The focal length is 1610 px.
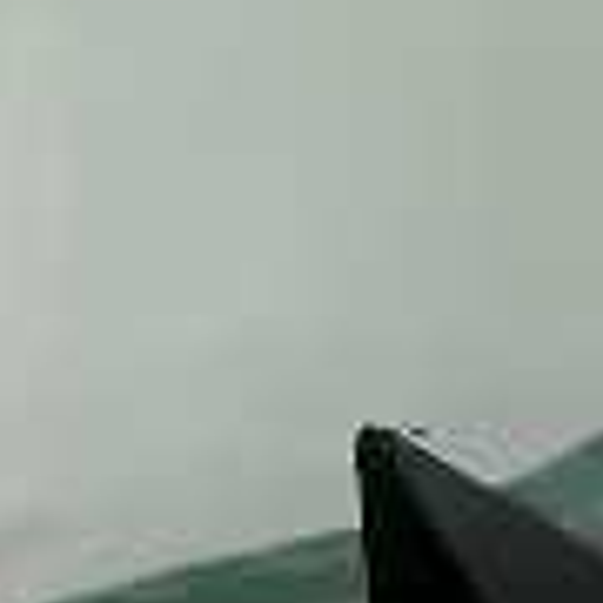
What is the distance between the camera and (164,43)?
26.7cm

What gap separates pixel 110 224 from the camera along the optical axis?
28.7cm

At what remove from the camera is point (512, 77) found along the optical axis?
1.030 feet

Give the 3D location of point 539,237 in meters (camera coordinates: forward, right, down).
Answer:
(0.349, 0.050, -0.014)

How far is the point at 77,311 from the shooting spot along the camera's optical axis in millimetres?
297

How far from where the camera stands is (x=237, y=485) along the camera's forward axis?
1.157 ft

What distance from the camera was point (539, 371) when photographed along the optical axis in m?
0.380

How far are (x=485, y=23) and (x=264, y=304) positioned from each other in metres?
0.069

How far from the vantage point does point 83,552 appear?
34.5 centimetres

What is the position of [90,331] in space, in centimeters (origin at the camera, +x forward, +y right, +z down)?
(30.2, -4.0, 0.6)

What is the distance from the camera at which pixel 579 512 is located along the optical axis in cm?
43.0

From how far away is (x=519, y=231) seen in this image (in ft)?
1.129

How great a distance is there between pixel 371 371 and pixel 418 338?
0.041 ft

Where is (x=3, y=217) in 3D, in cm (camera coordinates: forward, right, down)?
(27.5, -5.1, -1.4)

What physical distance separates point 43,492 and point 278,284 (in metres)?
0.064

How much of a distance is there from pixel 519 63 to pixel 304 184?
4.8 centimetres

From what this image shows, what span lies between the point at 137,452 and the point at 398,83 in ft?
0.306

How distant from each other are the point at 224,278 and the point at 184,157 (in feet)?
0.107
